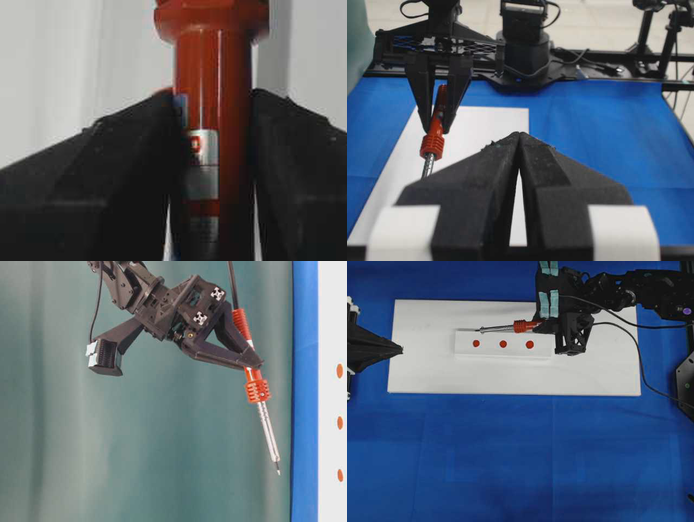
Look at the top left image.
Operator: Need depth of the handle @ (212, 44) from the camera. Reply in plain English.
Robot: 15.3 centimetres.
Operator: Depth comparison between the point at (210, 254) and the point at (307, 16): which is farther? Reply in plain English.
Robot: The point at (307, 16) is further.
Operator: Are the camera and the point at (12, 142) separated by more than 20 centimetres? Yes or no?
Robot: Yes.
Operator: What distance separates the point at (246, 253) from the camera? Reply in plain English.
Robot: Depth: 14.6 centimetres.
